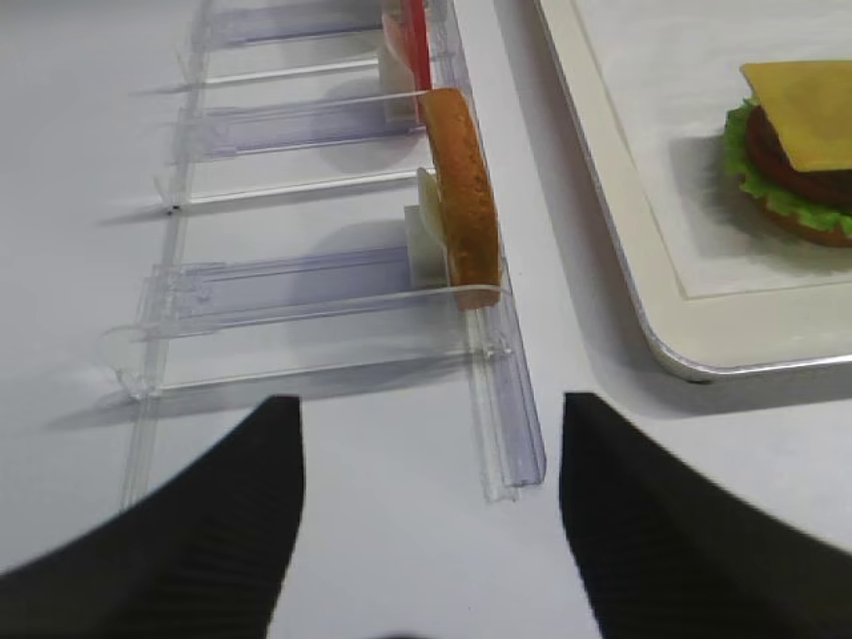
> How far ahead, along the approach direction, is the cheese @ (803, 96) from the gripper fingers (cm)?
23.8 cm along the approach axis.
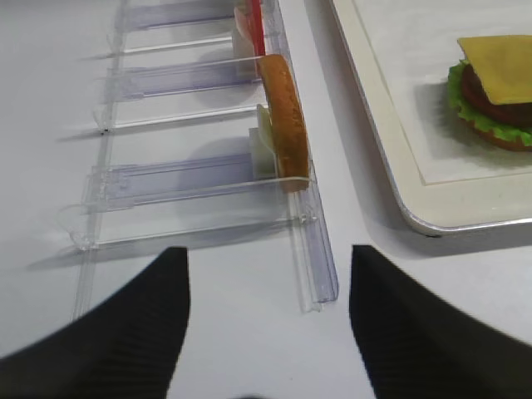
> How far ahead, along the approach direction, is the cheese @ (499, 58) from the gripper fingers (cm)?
23.9 cm along the approach axis.
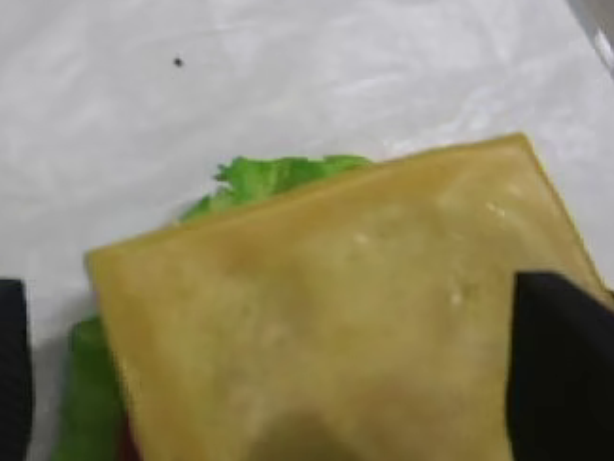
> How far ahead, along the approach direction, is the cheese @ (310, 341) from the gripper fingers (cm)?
2.3 cm along the approach axis.
